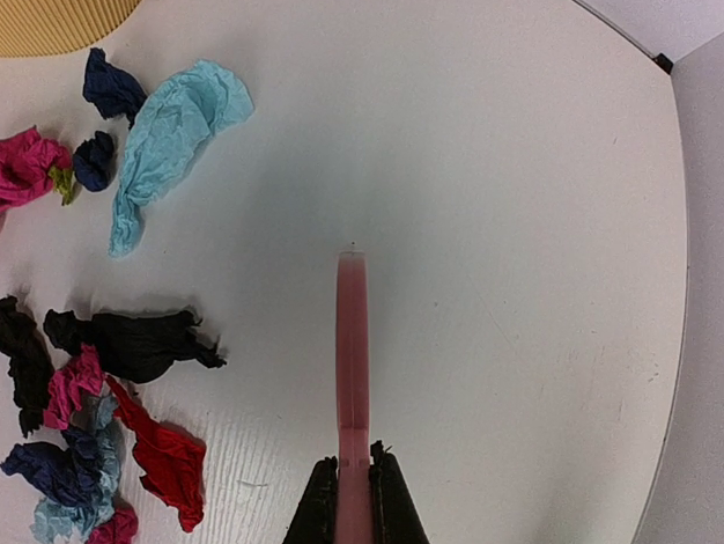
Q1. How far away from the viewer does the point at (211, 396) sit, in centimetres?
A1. 21.5 cm.

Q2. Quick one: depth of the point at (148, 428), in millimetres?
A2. 197 mm.

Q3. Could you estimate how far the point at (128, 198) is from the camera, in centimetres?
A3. 21.1 cm.

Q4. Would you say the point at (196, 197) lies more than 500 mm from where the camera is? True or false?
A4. False.

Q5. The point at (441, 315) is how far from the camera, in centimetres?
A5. 25.8 cm.

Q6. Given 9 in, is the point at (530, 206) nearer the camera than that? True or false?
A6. False.

